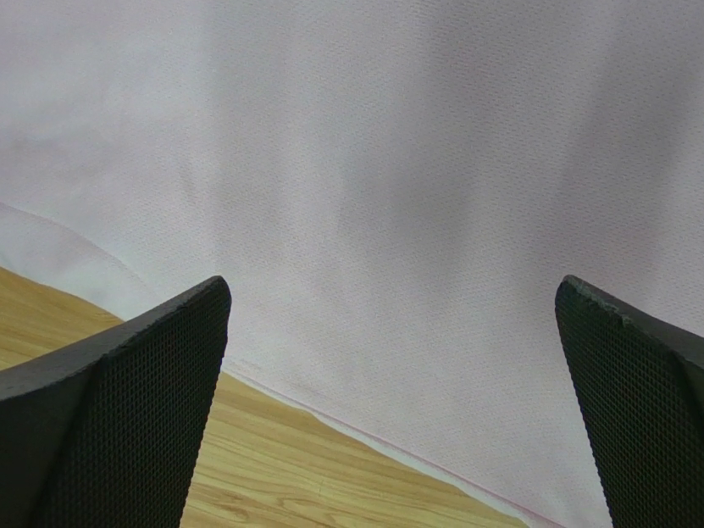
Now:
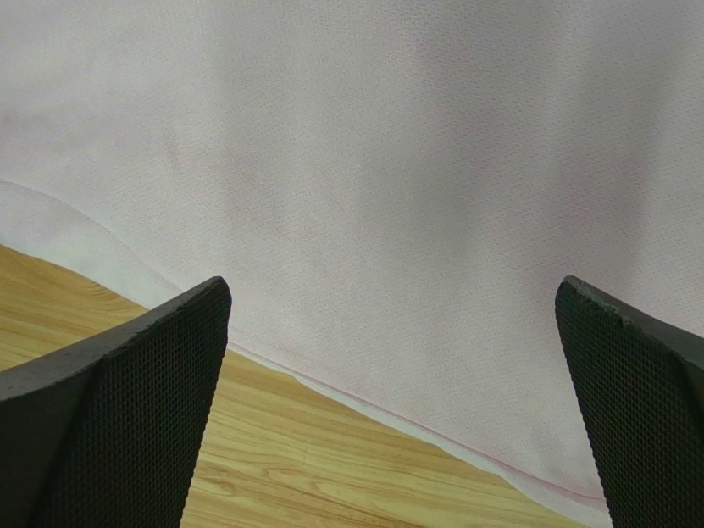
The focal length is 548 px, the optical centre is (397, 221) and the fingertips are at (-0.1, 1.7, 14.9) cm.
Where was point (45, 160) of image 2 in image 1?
[54, 188]
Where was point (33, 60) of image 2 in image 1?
[43, 85]
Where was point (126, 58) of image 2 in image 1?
[140, 86]
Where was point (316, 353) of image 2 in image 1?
[336, 393]
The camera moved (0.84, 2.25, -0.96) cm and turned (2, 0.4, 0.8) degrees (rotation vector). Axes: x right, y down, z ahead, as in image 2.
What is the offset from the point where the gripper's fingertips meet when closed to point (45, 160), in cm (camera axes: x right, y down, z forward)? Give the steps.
Same point in image 1: (54, 188)
Lens distortion: small
With the camera's turn undone = (54, 188) rotated by (-2, -0.4, -0.8) degrees = (49, 212)
Shift in y = 212 - 160 = 52 px
Pixels from centre = 212 - 221 = -9 px
Depth = (focal length * move down - pixels from centre * move ahead) / shift = (548 * 2.25 - (-9) * (-0.96)) / 52 = (1233 - 8.64) / 52 = 1224.36 / 52 = 23.5 cm
Right of the camera ≈ -15.3 cm
Down from the camera ≈ -2.6 cm
From the fingertips = (right, down, depth) - fingertips = (-15.3, -2.6, 23.5) - (-0.1, 1.7, 14.9) = (-15.2, -4.3, 8.6) cm
Between the fingers? no
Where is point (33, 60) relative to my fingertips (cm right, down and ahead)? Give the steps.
Same point in image 1: (43, 85)
Lens distortion: small
With the camera's turn undone = (43, 85) rotated by (-2, -0.4, -0.8) degrees = (39, 110)
Shift in y = 110 - 60 = 50 px
Pixels from centre = 110 - 221 = -111 px
Depth = (focal length * move down - pixels from centre * move ahead) / shift = (548 * 2.25 - (-111) * (-0.96)) / 50 = (1233 - 106.56) / 50 = 1126.44 / 50 = 22.5 cm
Right of the camera ≈ -15.2 cm
Down from the camera ≈ -6.7 cm
From the fingertips = (right, down, depth) - fingertips = (-15.2, -6.7, 22.5) - (-0.1, 1.7, 14.9) = (-15.1, -8.4, 7.6) cm
Between the fingers? no
